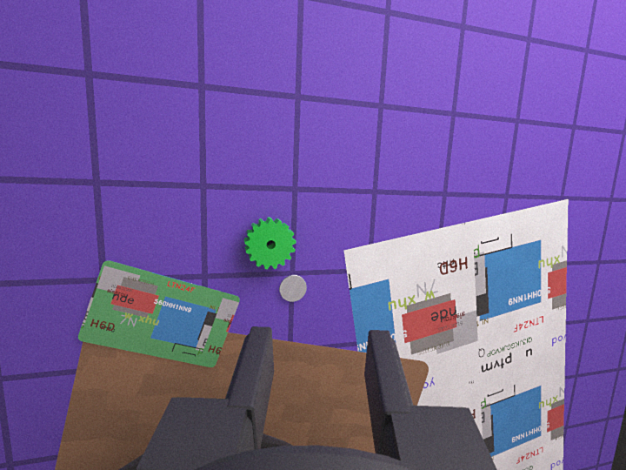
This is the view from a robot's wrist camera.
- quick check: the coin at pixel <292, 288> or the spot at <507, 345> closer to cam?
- The coin at pixel <292, 288>.
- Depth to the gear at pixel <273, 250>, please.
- 21.0 centimeters.
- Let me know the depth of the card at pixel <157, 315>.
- 20.9 centimeters.
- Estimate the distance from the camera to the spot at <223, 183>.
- 20.7 centimeters.
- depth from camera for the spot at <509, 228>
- 27.2 centimeters.
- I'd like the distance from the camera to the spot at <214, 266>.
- 21.4 centimeters.
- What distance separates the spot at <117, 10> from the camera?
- 17.7 centimeters.
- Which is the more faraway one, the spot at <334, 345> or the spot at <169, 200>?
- The spot at <334, 345>.
